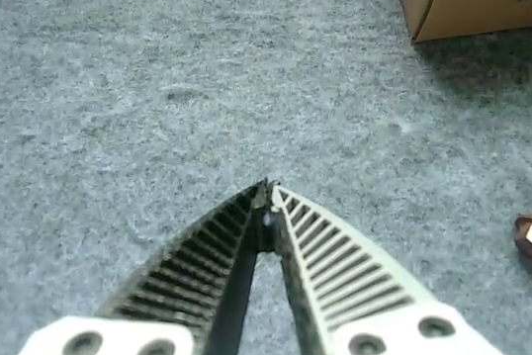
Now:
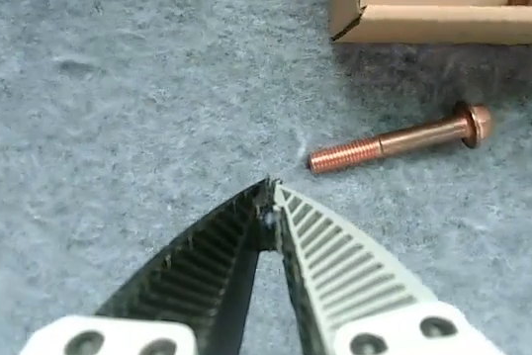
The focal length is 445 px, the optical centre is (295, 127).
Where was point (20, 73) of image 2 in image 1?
[132, 107]
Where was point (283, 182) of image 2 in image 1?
[390, 179]
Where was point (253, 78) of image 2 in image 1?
[344, 83]
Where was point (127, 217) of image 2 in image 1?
hidden
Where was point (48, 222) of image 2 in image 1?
[155, 246]
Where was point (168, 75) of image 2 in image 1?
[264, 92]
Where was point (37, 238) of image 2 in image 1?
[142, 264]
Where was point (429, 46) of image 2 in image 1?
[511, 33]
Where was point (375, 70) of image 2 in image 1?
[462, 61]
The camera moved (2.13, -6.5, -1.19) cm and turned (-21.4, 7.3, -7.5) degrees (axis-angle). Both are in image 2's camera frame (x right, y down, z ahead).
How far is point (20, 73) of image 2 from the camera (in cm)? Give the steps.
Same point in image 1: (132, 107)
Lens distortion: small
Corrected for the turn = (132, 107) rotated by (21.4, -7.3, 7.5) degrees = (59, -108)
Shift in y = -108 - 73 = -181 px
Pixels from centre = -108 - 127 = -235 px
Depth = (focal length · move down - pixels from centre · move ahead) / shift = (445 · (-6.5) - (-235) · (-1.19)) / (-181) = (-2892.5 - 279.65) / (-181) = -3172.15 / (-181) = 17.5 cm
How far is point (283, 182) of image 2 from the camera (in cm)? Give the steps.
Same point in image 1: (390, 179)
Lens distortion: small
Corrected for the turn = (390, 179) rotated by (21.4, -7.3, 7.5) degrees = (336, 19)
Shift in y = 19 - 182 = -163 px
Pixels from centre = 19 - 127 = -108 px
Depth = (focal length · move down - pixels from centre · move ahead) / shift = (445 · (-6.5) - (-108) · (-1.19)) / (-163) = (-2892.5 - 128.52) / (-163) = -3021.02 / (-163) = 18.5 cm
